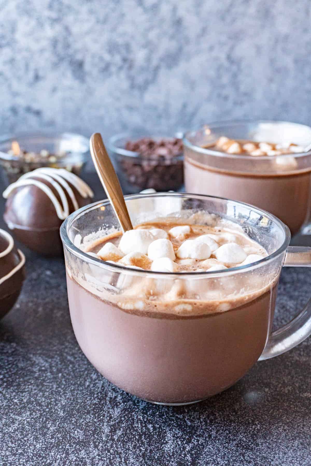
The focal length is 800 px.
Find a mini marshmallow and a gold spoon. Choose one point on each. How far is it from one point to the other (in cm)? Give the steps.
Mini marshmallow: at (135, 241), depth ≈ 40.4 cm
Gold spoon: at (109, 180), depth ≈ 43.3 cm
Gap in the image plane ≈ 3.6 cm
Depth gap = 43.3 - 40.4 = 2.9 cm
Distance = √(gap in the image plane² + depth gap²) = √(3.6² + 2.9²) = 4.6 cm
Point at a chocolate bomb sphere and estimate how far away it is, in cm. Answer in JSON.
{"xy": [43, 206], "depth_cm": 53.7}
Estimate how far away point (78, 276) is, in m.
0.380
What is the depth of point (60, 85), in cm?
72.6
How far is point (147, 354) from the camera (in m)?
0.368
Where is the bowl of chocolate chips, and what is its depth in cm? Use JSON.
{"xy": [147, 161], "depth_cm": 65.5}
